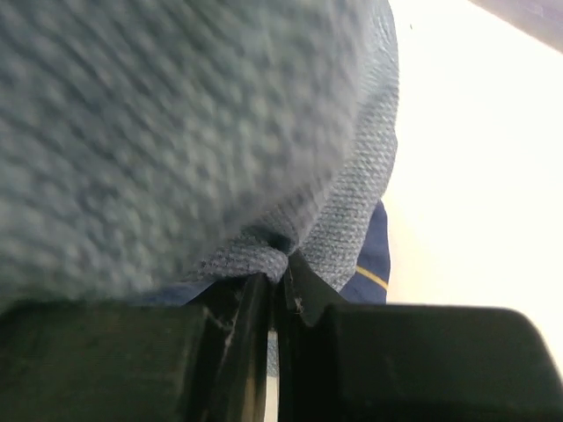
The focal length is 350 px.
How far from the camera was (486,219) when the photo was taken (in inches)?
11.01

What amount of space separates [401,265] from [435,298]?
0.034 metres

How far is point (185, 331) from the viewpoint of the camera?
32 mm

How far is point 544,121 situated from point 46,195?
40.1cm

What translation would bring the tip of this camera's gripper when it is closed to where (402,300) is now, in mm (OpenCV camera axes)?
(94, 50, 107)

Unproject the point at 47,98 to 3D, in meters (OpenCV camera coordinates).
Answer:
(-0.039, -0.018, 0.057)

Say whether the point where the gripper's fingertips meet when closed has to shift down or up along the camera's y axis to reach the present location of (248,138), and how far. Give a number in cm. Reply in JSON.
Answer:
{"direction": "up", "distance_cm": 3.4}

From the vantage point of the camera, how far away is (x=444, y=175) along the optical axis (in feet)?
0.962

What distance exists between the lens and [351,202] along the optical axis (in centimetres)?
14.2

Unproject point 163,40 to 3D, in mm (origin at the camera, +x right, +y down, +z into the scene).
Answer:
(-21, -30, 62)

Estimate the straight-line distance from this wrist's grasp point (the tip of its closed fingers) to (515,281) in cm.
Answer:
21.8

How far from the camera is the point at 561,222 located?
28.1 centimetres

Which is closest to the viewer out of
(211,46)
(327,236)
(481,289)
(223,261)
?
(211,46)

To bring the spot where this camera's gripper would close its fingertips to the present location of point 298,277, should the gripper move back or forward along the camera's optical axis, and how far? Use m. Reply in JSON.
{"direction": "back", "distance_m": 0.049}

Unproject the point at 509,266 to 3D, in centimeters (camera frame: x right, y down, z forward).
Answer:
(17.9, 4.5, 26.6)

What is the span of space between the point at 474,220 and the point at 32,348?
30.7 centimetres

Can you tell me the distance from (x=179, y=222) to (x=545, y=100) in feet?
1.299

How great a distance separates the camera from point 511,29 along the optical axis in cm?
36.9

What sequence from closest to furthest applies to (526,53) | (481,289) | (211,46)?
(211,46) < (481,289) < (526,53)

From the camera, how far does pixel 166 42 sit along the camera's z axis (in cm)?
6.2

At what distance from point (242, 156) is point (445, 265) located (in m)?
0.239

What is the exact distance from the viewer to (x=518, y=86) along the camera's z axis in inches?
13.33

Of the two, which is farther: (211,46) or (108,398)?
(211,46)

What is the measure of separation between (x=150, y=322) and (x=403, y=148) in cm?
30.2

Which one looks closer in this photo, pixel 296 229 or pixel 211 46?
pixel 211 46

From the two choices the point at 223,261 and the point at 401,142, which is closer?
the point at 223,261

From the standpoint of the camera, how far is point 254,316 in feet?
0.234
